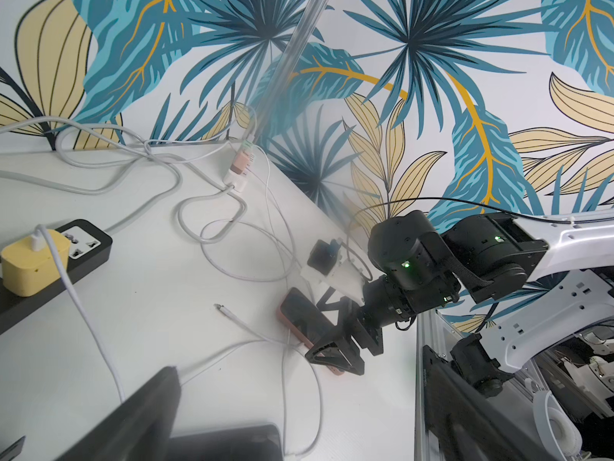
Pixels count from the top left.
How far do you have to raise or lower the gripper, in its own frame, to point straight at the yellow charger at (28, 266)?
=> down: 3.6 centimeters
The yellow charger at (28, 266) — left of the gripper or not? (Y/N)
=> Y
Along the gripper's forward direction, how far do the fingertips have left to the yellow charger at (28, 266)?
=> 11.8 centimeters
